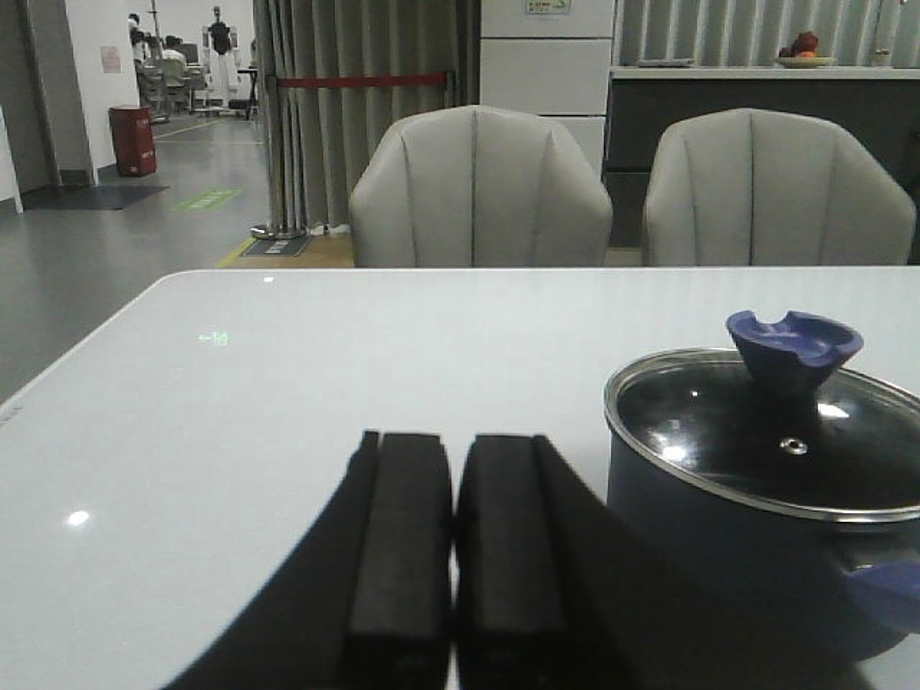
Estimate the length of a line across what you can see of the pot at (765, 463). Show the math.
Real span ≈ 13.7 cm
Edge pixels: (762, 324), (762, 614)
Span in the image = 614 - 324 = 290 px
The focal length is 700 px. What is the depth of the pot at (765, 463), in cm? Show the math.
Distance from the camera = focal length · real span / span in the image = 700 · 13.7 / 290 = 33.1 cm
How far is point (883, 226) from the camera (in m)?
1.23
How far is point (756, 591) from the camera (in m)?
0.31
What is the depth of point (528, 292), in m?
0.82
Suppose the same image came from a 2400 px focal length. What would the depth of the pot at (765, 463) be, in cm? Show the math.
Distance from the camera = focal length · real span / span in the image = 2400 · 13.7 / 290 = 113.4 cm
